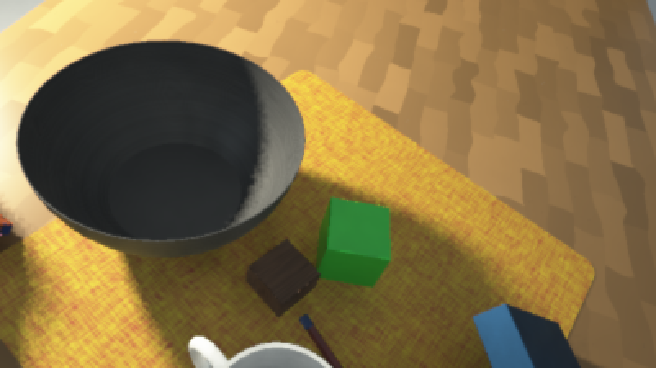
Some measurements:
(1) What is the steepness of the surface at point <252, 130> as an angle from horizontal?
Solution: 56 deg
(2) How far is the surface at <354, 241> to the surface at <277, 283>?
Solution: 0.08 m
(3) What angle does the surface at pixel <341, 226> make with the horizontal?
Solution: 0 deg
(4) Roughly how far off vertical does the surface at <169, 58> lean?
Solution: 12 deg
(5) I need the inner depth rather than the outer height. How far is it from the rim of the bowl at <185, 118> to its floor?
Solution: 0.10 m
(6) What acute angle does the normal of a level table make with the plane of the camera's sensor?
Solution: 50 deg
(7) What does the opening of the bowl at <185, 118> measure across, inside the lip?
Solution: 0.24 m
